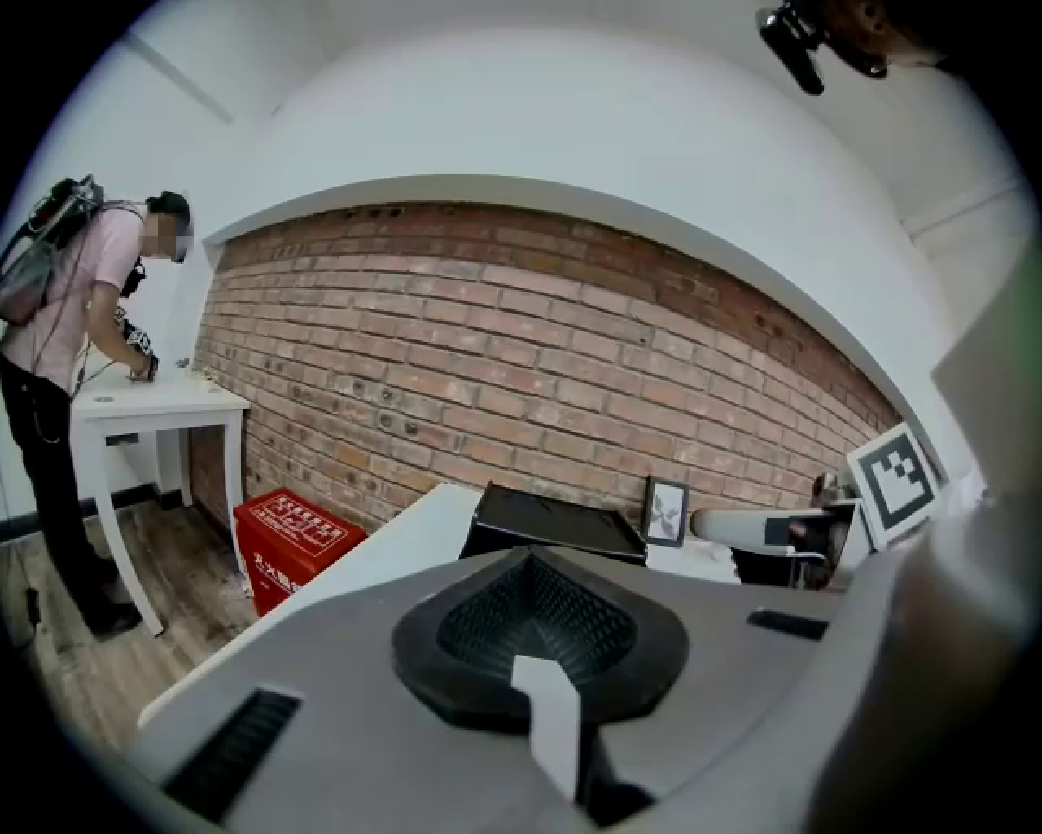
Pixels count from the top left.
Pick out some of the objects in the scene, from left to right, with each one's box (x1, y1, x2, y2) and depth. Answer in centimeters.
- white table: [138, 484, 739, 725], 35.5 cm
- black plastic box: [459, 482, 646, 565], 31.9 cm
- framed picture: [641, 476, 689, 547], 49.2 cm

